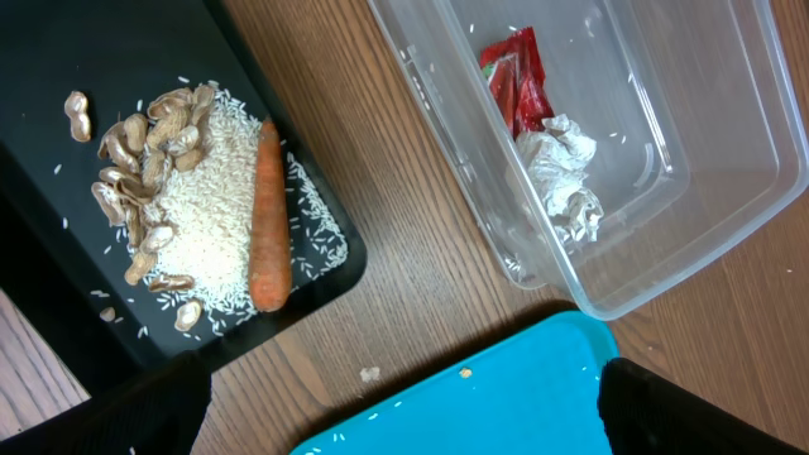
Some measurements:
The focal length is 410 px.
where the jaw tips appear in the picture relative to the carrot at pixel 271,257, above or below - Below
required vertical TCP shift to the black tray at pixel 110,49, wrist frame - Up by 6 cm
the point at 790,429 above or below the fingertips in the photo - Below
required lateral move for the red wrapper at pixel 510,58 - Right
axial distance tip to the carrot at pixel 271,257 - 16 cm
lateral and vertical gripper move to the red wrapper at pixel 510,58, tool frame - Right by 7 cm and up by 5 cm
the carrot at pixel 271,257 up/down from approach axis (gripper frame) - Down by 6 cm
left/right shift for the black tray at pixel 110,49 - Left by 19 cm
